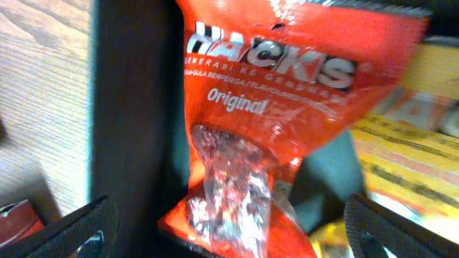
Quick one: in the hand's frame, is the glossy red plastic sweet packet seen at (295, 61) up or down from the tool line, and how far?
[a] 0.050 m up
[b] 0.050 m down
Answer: [a] 0.050 m up
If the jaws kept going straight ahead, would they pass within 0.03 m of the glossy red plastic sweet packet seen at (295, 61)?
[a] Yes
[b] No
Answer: [b] No
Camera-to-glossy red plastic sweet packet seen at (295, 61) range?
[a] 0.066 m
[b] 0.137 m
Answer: [b] 0.137 m
